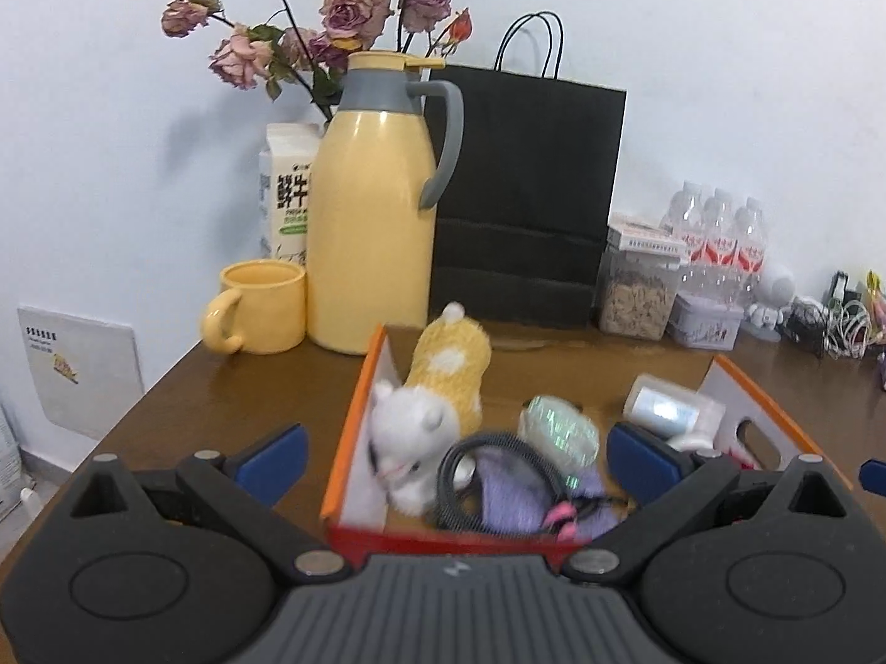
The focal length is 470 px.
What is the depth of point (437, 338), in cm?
33.5
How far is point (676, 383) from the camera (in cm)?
42.4
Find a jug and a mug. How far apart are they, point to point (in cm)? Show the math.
Jug: pixel (379, 186), depth: about 43.3 cm
Mug: pixel (257, 314), depth: about 44.4 cm
Offset across the image: about 17.6 cm
Depth offset = 44.4 - 43.3 = 1.1 cm
Straight-line distance = sqrt(offset across the image^2 + depth offset^2) = sqrt(17.6^2 + 1.1^2) = 17.6 cm
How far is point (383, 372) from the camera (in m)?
0.352
